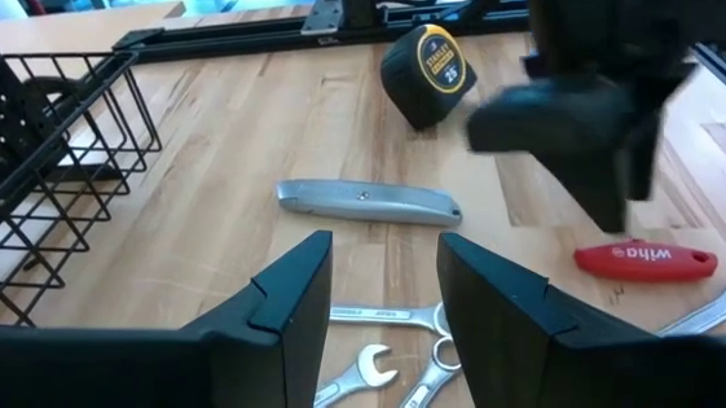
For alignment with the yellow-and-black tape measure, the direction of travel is right.
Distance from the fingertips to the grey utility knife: 207mm.
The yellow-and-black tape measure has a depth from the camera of 366mm.
